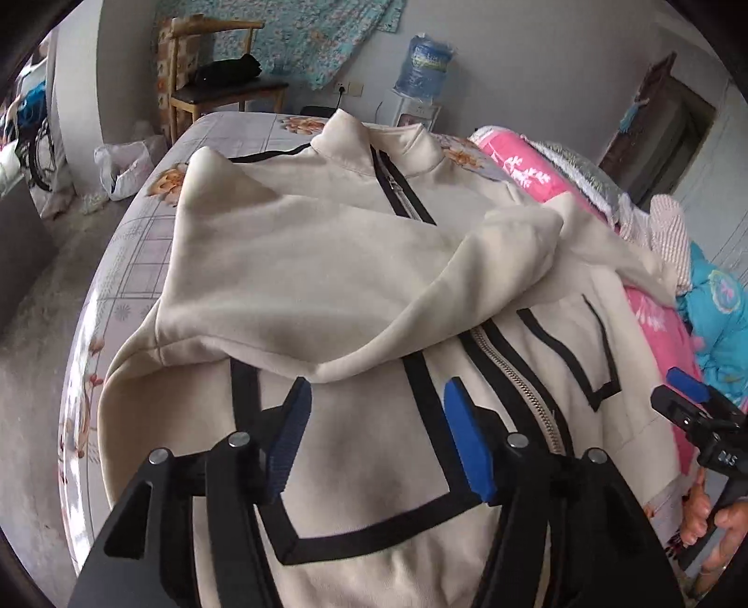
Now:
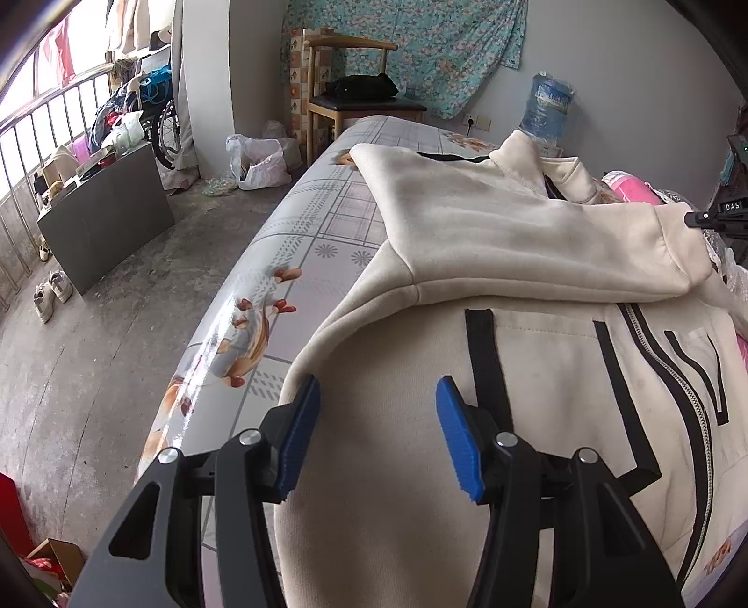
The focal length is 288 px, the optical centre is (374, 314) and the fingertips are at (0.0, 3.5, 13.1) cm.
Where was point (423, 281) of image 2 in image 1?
[165, 344]
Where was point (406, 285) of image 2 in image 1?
[150, 349]
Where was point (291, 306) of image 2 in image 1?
[100, 378]
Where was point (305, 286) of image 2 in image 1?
[107, 356]
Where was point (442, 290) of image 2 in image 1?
[183, 353]
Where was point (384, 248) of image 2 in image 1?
[155, 306]
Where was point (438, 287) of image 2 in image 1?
[179, 349]
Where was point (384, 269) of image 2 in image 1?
[135, 334]
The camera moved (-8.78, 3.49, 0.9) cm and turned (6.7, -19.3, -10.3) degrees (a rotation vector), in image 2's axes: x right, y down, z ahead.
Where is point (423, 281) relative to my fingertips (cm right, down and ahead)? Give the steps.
Same point in image 1: (165, 344)
Lens distortion: too large to triangulate
Depth ≈ 15.0 cm
Right of the camera = (x - centre x) × depth / focal length = (423 - 374) × 15.0 / 288 = 2.6 cm
Down from the camera = (y - centre y) × depth / focal length = (281 - 314) × 15.0 / 288 = -1.7 cm
Offset = (right, down, depth) - fingertips = (2.6, -1.7, 15.0) - (0.0, 3.5, 13.1) = (2.6, -5.2, 1.9) cm
Between the fingers? no
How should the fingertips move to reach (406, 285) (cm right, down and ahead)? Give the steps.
Same point in image 1: (150, 349)
Lens distortion: too large to triangulate
Depth ≈ 14.7 cm
Right of the camera = (x - centre x) × depth / focal length = (406 - 374) × 14.7 / 288 = 1.6 cm
Down from the camera = (y - centre y) × depth / focal length = (285 - 314) × 14.7 / 288 = -1.5 cm
Offset = (right, down, depth) - fingertips = (1.6, -1.5, 14.7) - (0.0, 3.5, 13.1) = (1.6, -5.0, 1.6) cm
Between the fingers? no
